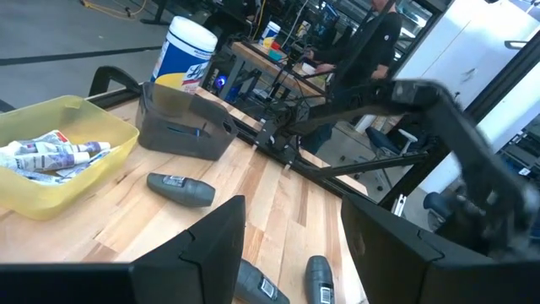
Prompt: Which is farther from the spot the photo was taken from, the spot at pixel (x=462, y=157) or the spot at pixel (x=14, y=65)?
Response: The spot at pixel (x=14, y=65)

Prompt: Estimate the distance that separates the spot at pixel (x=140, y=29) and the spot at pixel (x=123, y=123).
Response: 4.05 m

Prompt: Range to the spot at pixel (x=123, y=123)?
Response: 0.45 m

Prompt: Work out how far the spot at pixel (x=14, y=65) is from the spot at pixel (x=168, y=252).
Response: 2.59 m

